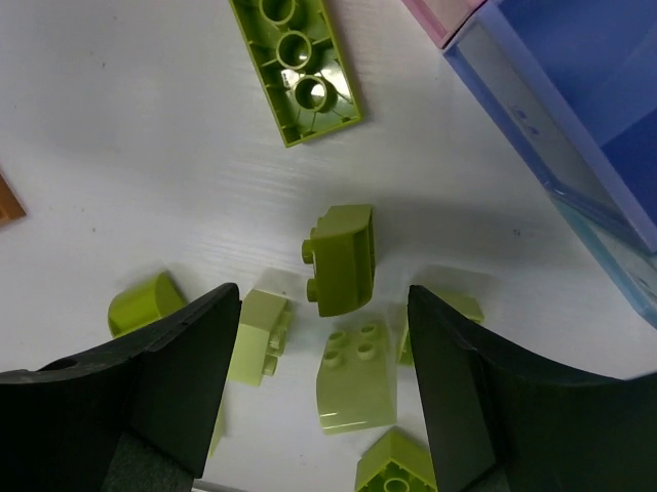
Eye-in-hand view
- I want a half-size crop that includes the part of the pink bin at <429, 15>. Which half do I discard, right or left?
- Left.
- With pixel x increasing to the right, is the light blue bin at <562, 71>'s x-coordinate minus the image centre's x negative or positive?
- Positive.
- Should a rope on the light blue bin at <562, 71> be pulled leftwards to centre it in the frame?
- Yes.
